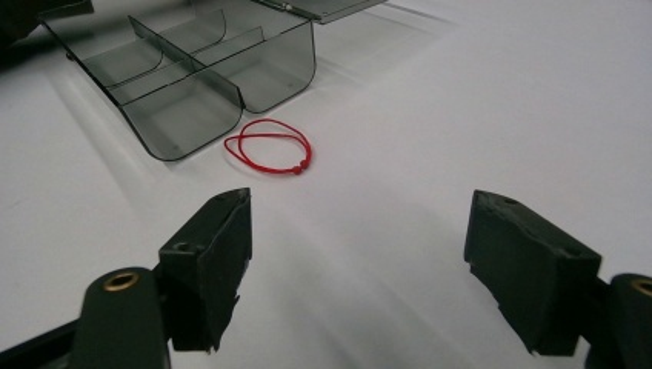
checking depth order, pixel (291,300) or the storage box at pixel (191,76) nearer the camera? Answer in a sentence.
The nearer one is pixel (291,300).
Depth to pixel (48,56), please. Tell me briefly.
Approximately 12.3 inches.
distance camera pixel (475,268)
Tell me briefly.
3.8 inches.
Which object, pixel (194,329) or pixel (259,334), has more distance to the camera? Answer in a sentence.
Pixel (259,334) is the more distant one.
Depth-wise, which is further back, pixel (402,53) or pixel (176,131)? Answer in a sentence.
It's pixel (402,53).
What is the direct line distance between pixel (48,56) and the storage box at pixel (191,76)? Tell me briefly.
~9.8 inches
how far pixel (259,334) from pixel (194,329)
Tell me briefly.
Looks like 2.5 inches.
